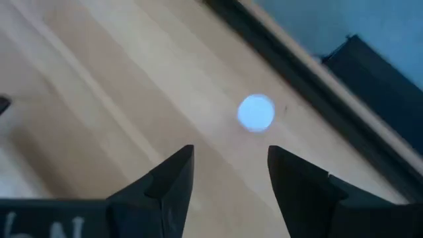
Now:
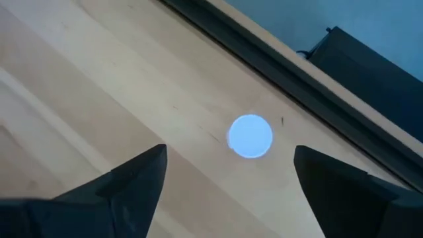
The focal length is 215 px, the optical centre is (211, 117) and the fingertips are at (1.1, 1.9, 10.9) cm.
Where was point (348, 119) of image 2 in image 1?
[342, 114]
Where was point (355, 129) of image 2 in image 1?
[346, 124]
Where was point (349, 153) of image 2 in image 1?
[338, 143]
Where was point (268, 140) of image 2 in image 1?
[270, 117]
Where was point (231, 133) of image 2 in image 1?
[240, 109]
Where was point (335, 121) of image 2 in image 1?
[330, 115]
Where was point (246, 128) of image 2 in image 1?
[253, 106]
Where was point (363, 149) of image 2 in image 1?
[351, 141]
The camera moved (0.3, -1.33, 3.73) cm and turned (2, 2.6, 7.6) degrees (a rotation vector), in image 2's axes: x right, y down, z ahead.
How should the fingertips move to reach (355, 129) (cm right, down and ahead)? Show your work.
Same point in image 1: (346, 124)
Lens distortion: small
Without the rotation = (346, 124) rotated by (-2, -2.6, -7.6) degrees = (333, 114)
Shift in x = 333 - 355 = -22 px
Pixels from centre = 333 - 211 = 122 px
Depth = (focal length · move right - pixels from centre · move ahead) / shift = (215 · 0.3 - 122 · 3.73) / (-22) = (64.5 - 455.06) / (-22) = -390.56 / (-22) = 17.8 cm
Right of the camera ≈ 12.1 cm
Down from the camera ≈ 1.1 cm
Offset = (right, down, depth) - fingertips = (12.1, 1.1, 17.8) - (1.1, 1.9, 10.9) = (11.0, -0.8, 6.9) cm
If I closed now, would that point be between the fingertips? no
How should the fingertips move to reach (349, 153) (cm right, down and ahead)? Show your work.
Same point in image 1: (338, 143)
Lens distortion: small
Without the rotation = (338, 143) rotated by (-2, -2.6, -7.6) degrees = (328, 134)
Shift in x = 328 - 349 = -21 px
Pixels from centre = 328 - 211 = 117 px
Depth = (focal length · move right - pixels from centre · move ahead) / shift = (215 · 0.3 - 117 · 3.73) / (-21) = (64.5 - 436.41) / (-21) = -371.91 / (-21) = 17.7 cm
Right of the camera ≈ 11.5 cm
Down from the camera ≈ 3.1 cm
Offset = (right, down, depth) - fingertips = (11.5, 3.1, 17.7) - (1.1, 1.9, 10.9) = (10.4, 1.2, 6.8) cm
If I closed now, would that point be between the fingertips? no
